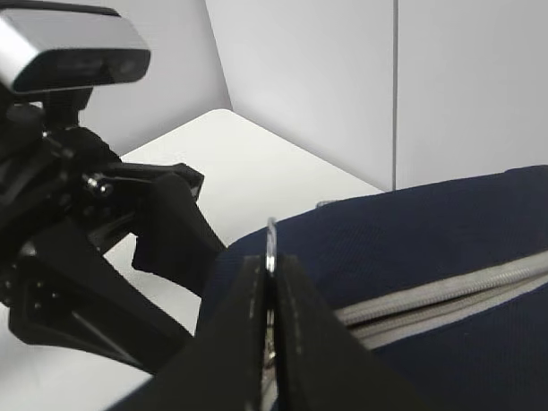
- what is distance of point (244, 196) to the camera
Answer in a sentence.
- It's about 61 centimetres away.
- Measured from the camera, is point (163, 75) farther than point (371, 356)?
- yes
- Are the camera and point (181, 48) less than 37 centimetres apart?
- no
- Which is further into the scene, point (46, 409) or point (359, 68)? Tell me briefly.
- Point (359, 68), by depth.
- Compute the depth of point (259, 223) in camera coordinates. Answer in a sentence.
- Point (259, 223) sits about 56 centimetres away.
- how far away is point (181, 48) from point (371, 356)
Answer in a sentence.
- It comes to 74 centimetres.
